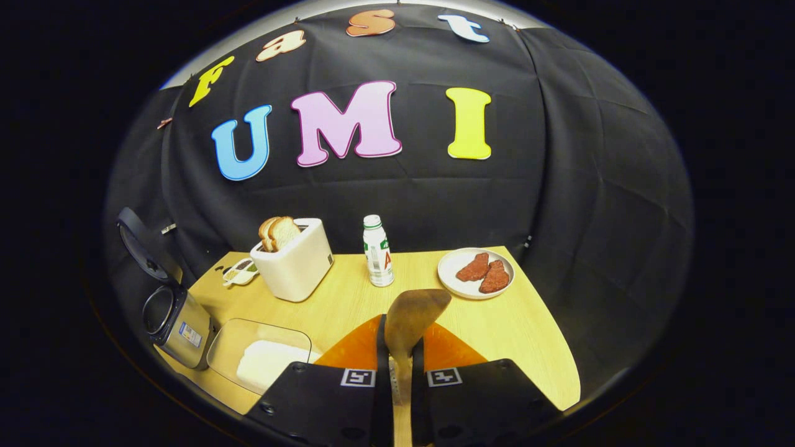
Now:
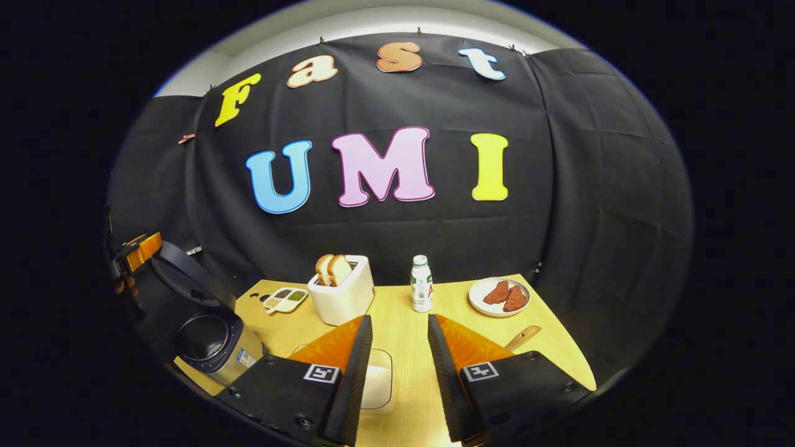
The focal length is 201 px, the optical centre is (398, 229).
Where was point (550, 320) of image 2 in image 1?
[536, 306]
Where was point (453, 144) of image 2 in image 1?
[424, 98]
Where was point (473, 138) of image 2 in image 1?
[449, 91]
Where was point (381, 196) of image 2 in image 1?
[342, 153]
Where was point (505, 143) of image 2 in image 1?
[488, 99]
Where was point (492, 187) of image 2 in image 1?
[472, 144]
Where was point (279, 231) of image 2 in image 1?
[242, 199]
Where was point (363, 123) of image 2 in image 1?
[325, 82]
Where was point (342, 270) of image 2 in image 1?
[287, 235]
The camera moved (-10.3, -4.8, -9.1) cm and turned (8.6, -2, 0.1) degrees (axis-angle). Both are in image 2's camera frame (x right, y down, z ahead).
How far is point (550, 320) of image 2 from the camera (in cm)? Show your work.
Match in image 1: (536, 306)
Lens distortion: too large to triangulate
Estimated depth: about 38.9 cm
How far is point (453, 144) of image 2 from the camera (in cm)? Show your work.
Match in image 1: (424, 98)
Lens distortion: too large to triangulate
Estimated depth: about 68.9 cm
